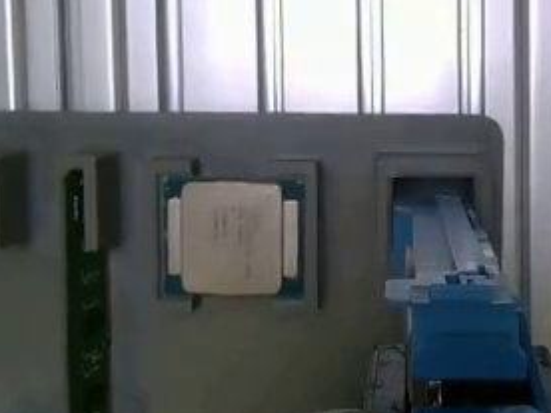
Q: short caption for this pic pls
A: Processor chip in a grey fixture
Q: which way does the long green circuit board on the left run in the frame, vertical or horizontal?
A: vertical
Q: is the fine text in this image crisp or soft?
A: It's soft, and the small markings are too blurry to read.
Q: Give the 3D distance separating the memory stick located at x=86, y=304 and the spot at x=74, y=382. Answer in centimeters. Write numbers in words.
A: three centimetres
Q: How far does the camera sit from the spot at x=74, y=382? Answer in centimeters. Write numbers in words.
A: thirty-one centimetres
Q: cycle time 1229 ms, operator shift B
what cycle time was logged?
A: The logged cycle time was 1229 ms.
